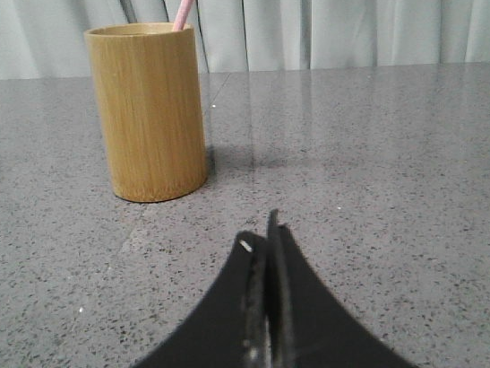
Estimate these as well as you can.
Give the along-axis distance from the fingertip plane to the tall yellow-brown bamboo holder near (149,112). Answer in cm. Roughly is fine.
21 cm.
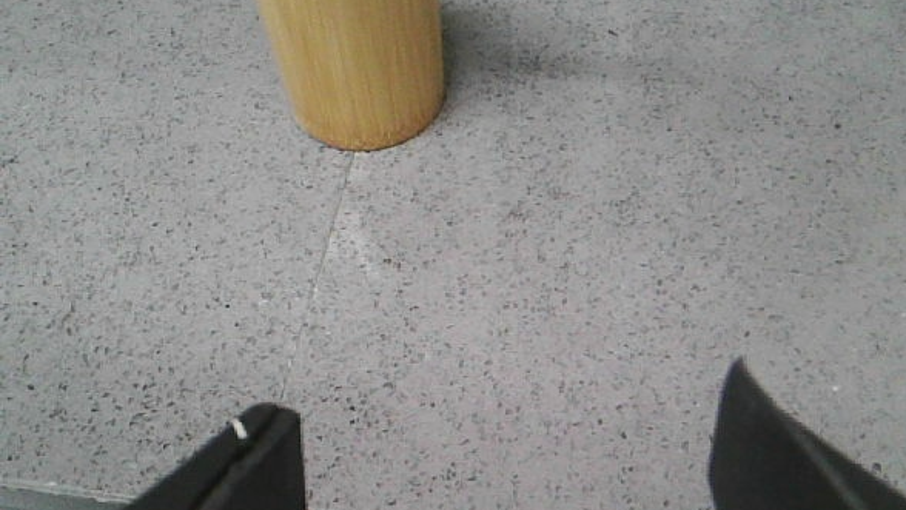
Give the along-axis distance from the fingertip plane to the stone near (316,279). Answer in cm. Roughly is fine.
21 cm.
